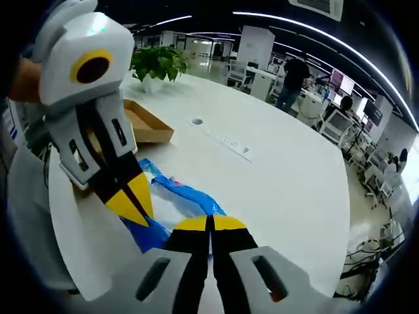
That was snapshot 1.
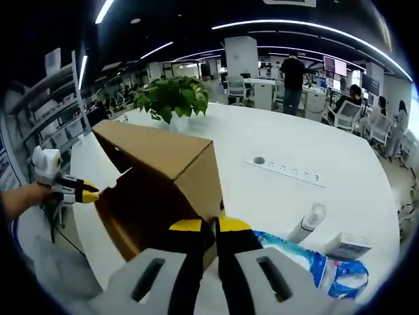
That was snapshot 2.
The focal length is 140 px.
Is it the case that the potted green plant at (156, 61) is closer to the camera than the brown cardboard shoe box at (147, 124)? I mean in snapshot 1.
No.

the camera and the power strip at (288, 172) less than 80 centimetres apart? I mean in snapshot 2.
Yes.

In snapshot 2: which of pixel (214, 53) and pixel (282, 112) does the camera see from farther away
pixel (214, 53)

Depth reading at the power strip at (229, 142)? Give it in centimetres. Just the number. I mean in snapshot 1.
44.4

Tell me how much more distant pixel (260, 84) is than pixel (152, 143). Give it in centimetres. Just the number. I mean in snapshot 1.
219.6

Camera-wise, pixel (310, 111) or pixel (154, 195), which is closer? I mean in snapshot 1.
pixel (154, 195)

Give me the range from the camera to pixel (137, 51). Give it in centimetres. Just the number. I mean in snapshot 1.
49.9

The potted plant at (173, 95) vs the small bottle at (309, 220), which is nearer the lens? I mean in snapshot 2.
small bottle

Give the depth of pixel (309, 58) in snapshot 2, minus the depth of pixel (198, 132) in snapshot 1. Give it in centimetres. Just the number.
284.8

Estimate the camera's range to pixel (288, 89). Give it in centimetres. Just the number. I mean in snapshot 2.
201.4

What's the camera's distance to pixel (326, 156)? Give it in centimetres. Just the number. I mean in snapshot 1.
49.6

